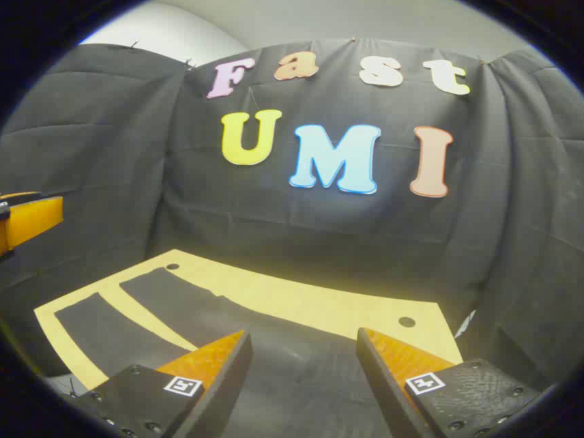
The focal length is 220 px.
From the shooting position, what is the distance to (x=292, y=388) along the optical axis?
28.6 centimetres

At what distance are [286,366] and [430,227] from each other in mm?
757

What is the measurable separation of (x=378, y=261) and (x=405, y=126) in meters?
0.65

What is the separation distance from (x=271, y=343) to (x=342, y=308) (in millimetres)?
255

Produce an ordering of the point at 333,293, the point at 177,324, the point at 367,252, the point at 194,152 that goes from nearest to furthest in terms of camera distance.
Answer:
the point at 177,324
the point at 333,293
the point at 367,252
the point at 194,152

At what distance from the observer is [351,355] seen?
37.9 centimetres

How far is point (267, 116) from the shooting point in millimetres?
909

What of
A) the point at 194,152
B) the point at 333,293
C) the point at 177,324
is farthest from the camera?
the point at 194,152

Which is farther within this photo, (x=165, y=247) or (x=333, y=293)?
(x=165, y=247)

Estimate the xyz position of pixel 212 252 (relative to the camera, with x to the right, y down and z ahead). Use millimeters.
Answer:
(-412, 191, 1062)

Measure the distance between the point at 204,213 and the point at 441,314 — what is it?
44.85 inches

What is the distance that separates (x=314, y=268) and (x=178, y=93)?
56.17 inches

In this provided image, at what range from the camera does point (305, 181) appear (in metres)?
0.89

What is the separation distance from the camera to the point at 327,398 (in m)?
0.26

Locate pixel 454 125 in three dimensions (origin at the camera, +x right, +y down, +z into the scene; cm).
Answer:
(68.0, -47.8, 66.0)

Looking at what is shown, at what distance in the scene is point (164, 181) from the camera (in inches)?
45.47

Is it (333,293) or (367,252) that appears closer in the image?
(333,293)

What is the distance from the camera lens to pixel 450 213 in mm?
712

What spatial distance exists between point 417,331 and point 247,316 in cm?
46.5

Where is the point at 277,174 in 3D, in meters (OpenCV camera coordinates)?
(-0.064, -0.216, 0.926)

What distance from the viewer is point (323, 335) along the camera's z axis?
45.5 cm

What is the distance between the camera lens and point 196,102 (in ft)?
3.33
